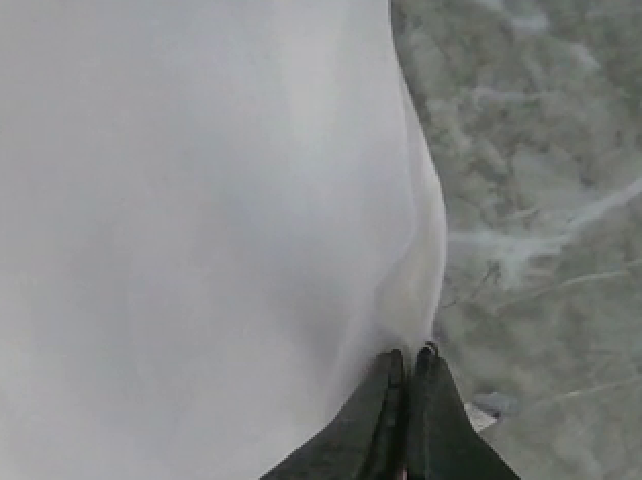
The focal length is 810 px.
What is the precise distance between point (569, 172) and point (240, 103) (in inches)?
2.96

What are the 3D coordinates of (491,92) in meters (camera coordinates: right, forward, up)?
(0.038, 0.176, 0.032)

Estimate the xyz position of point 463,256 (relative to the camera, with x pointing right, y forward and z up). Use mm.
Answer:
(32, 181, -4)

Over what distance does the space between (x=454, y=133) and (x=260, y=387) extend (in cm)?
6.9

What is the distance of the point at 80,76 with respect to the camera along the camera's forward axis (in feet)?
0.53

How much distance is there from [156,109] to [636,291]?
117 mm

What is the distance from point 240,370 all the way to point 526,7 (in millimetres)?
99

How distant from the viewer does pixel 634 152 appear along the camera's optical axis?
7.15 inches

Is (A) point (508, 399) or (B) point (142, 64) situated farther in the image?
(A) point (508, 399)

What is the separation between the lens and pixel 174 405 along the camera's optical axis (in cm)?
17.0

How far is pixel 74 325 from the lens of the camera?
0.542 ft

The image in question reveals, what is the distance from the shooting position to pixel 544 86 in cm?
17.7

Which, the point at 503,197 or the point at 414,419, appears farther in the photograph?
the point at 503,197

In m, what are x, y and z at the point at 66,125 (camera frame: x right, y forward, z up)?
(-0.048, 0.162, 0.022)

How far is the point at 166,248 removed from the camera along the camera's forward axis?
0.17 m

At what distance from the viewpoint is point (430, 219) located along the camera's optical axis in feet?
0.58

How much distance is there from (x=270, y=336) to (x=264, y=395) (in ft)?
0.04

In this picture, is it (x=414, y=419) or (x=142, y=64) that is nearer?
(x=414, y=419)

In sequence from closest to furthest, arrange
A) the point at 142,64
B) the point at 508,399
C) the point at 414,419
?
the point at 414,419 < the point at 142,64 < the point at 508,399

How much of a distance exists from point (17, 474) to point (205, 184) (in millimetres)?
69

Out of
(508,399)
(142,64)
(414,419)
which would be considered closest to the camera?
(414,419)

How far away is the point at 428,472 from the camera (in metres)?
0.09

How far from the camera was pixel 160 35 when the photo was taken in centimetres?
16.3
